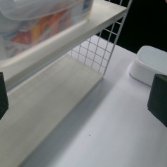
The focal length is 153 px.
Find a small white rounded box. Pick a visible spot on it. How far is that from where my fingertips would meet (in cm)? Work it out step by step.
Where the fingertips would meet: pixel (80, 85), depth ≈ 11.2 cm
Small white rounded box: pixel (158, 63), depth ≈ 41.4 cm
Forward = object depth − fingertip depth = 41.4 − 11.2 = 30.2 cm
Right of the fingertips ≈ 23.8 cm
Down from the fingertips ≈ -5.5 cm
Total distance = √(forward² + right² + down²) = √(30.2² + 23.8² + (-5.5)²) = 38.8 cm
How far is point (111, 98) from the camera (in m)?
0.399
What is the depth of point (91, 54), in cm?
52.4
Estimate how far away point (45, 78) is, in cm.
40.3
